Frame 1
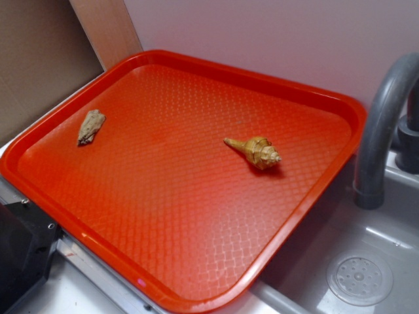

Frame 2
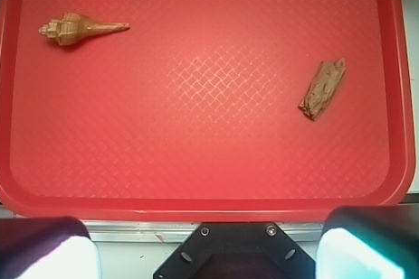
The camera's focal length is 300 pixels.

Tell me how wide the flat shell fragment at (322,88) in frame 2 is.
roughly 2.3 cm
